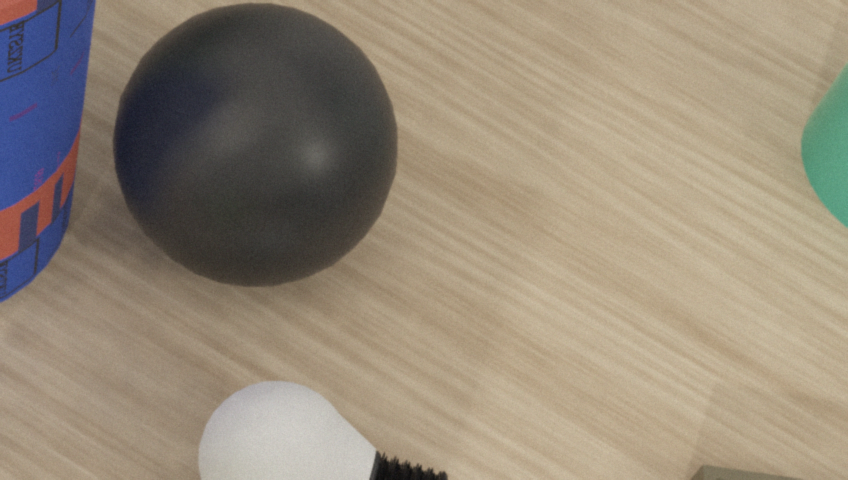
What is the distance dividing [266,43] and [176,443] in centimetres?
9.4

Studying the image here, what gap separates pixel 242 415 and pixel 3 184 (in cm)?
7.0

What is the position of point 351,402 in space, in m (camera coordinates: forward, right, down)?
(0.399, -0.017, 0.039)

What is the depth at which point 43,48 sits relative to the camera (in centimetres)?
31.9

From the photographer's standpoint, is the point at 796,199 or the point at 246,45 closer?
the point at 246,45

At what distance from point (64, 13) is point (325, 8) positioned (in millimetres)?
157

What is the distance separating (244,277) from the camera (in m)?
0.381

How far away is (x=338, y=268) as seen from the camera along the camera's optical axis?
1.377 feet

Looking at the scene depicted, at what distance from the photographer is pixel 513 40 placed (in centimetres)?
47.8

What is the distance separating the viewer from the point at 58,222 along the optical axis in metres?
0.385

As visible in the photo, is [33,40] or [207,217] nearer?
[33,40]

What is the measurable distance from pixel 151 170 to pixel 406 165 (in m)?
0.094

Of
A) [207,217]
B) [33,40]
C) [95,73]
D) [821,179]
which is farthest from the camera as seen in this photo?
[821,179]

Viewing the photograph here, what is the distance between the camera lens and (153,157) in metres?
0.367

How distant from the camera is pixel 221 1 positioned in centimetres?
46.0

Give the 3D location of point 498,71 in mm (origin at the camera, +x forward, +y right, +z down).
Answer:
(470, 21, -48)

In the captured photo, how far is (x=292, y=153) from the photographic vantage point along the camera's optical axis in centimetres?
36.2

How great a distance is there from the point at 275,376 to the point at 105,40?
0.355ft

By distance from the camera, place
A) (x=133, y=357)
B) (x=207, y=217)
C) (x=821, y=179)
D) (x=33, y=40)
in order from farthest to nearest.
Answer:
(x=821, y=179) > (x=133, y=357) > (x=207, y=217) > (x=33, y=40)

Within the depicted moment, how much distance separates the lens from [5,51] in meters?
0.310

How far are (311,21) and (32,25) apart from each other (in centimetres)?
8.5

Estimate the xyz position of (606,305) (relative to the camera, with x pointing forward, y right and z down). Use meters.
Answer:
(0.433, 0.047, 0.017)
